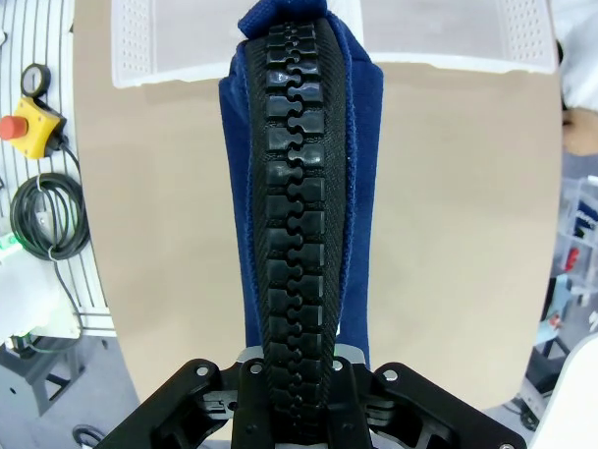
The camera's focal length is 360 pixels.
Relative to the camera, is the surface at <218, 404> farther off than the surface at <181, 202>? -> No.
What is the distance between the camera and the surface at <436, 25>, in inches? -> 13.0 inches.
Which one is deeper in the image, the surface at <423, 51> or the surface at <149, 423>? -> The surface at <423, 51>.
